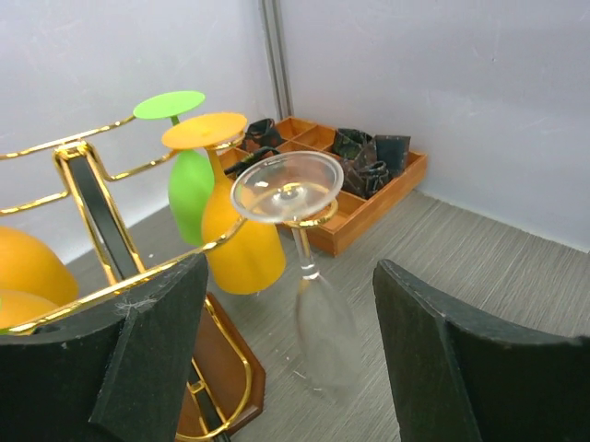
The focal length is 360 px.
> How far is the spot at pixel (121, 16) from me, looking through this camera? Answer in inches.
around 21.8 inches
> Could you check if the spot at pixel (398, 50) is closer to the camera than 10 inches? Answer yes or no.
no
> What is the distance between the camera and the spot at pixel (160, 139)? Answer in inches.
around 26.5 inches
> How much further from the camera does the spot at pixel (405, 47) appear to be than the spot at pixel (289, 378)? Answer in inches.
around 6.9 inches
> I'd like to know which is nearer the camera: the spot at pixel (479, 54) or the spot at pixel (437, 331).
the spot at pixel (437, 331)
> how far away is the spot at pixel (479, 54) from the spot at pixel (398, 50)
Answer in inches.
around 5.1 inches
